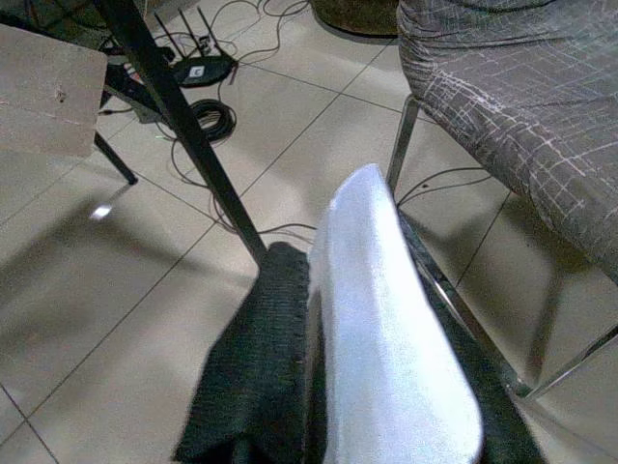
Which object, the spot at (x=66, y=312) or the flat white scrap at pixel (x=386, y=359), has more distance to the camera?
spot at (x=66, y=312)
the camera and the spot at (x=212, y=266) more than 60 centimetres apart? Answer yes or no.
yes
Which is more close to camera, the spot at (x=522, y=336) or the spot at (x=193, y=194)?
spot at (x=522, y=336)
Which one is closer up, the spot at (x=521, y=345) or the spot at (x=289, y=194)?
spot at (x=521, y=345)
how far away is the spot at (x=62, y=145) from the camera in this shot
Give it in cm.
18.2
